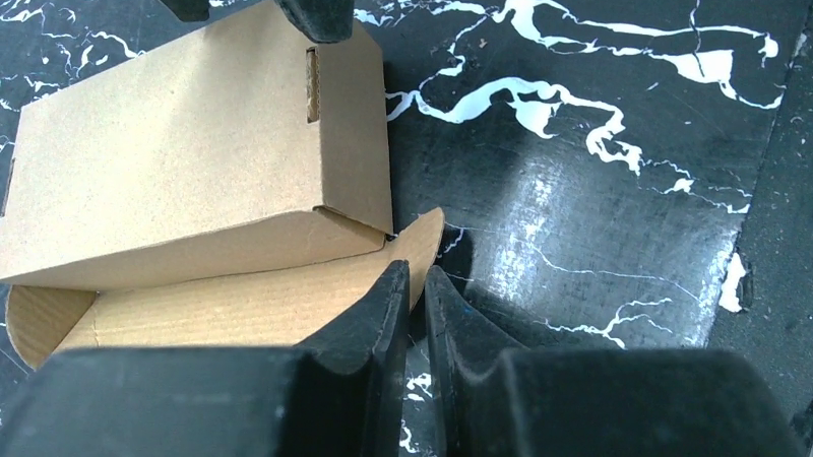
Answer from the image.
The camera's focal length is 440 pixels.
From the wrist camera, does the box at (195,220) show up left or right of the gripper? Left
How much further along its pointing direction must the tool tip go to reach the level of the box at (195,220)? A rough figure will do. 17 millimeters
